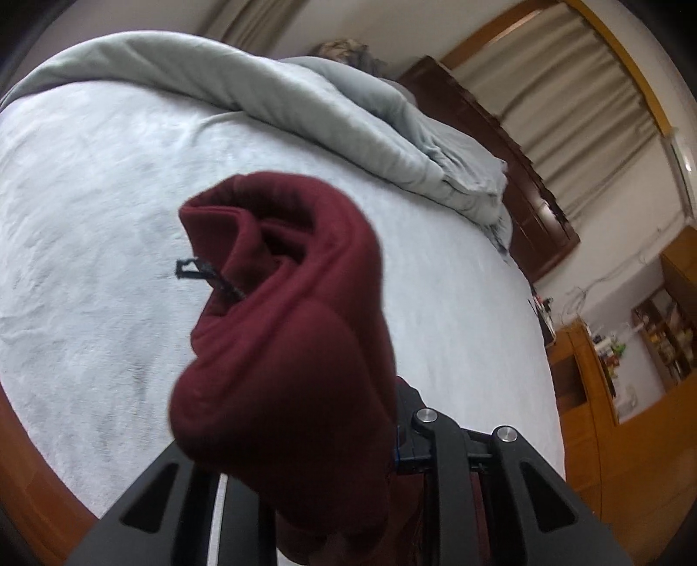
**Find a bunched red cloth and give the pixel.**
x=283, y=348

**Can the camera see the dark wooden headboard right now?**
Yes

